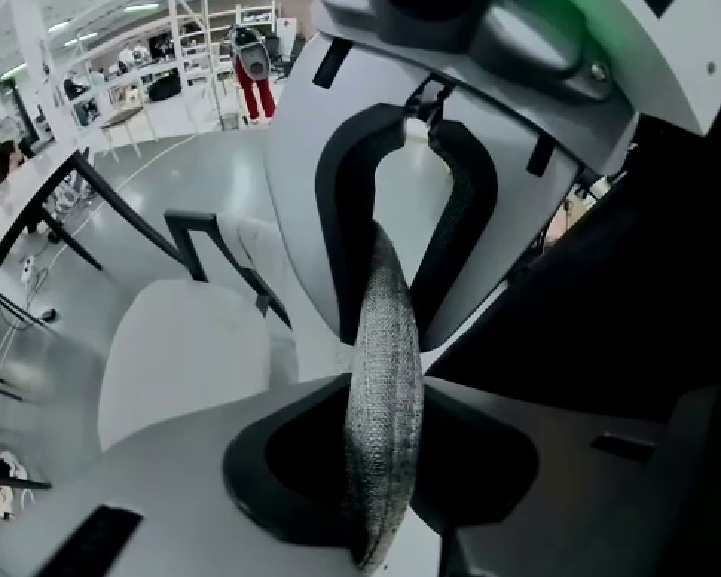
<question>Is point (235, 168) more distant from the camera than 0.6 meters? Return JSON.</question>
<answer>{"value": true}</answer>
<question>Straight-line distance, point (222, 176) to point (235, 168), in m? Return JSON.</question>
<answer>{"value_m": 0.13}</answer>
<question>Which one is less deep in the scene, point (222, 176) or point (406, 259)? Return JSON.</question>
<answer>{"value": "point (406, 259)"}</answer>
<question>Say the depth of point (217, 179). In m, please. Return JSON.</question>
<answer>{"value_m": 1.40}</answer>
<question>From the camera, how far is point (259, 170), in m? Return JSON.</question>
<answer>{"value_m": 1.50}</answer>
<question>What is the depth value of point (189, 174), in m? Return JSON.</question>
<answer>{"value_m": 1.40}</answer>
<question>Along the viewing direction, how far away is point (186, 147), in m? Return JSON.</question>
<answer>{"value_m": 1.61}</answer>
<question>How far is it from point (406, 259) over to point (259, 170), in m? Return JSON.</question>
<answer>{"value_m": 1.29}</answer>
